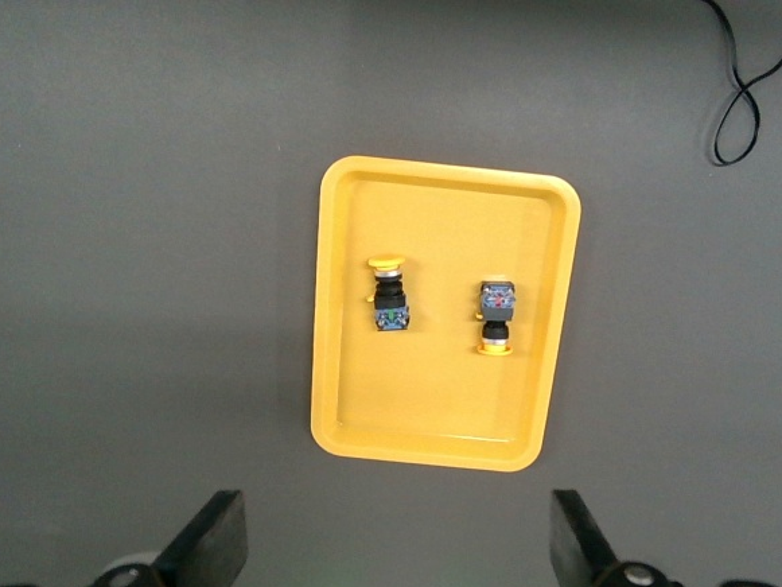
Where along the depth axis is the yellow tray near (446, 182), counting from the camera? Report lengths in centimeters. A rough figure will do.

54cm.

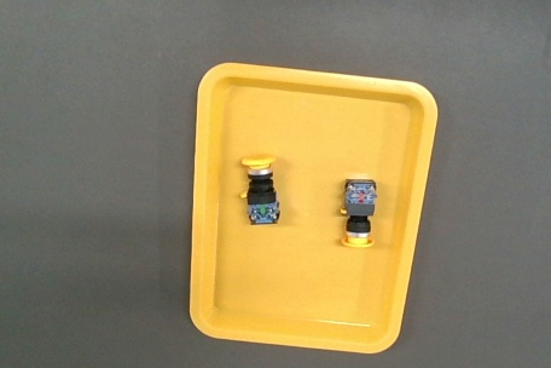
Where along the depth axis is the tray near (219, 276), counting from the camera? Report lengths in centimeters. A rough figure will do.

60cm.

